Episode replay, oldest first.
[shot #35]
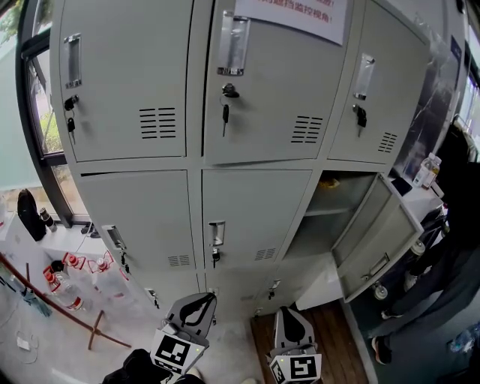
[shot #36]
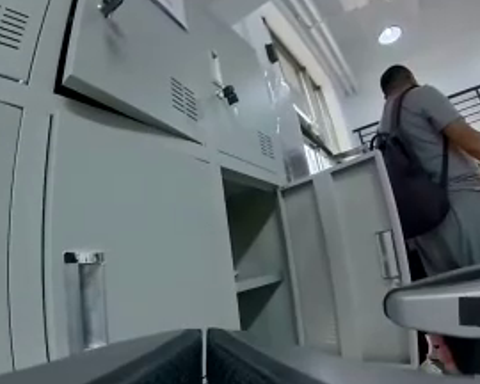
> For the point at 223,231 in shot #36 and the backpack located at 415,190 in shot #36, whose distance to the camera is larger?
Of the point at 223,231 in shot #36 and the backpack located at 415,190 in shot #36, the more remote from the camera is the backpack located at 415,190 in shot #36.
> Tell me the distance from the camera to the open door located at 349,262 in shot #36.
The picture puts the open door located at 349,262 in shot #36 at a depth of 53.4 centimetres.
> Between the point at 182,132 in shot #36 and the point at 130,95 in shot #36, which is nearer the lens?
Between the point at 130,95 in shot #36 and the point at 182,132 in shot #36, the one closer to the camera is the point at 130,95 in shot #36.
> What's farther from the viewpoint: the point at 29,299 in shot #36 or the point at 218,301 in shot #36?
Of the two, the point at 29,299 in shot #36 and the point at 218,301 in shot #36, the farther is the point at 218,301 in shot #36.
